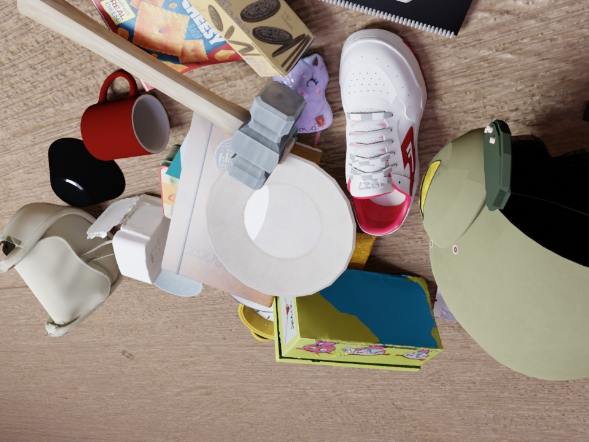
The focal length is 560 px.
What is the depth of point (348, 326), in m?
0.74
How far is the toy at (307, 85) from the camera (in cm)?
62.1
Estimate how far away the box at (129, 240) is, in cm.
85.0
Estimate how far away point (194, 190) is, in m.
0.71
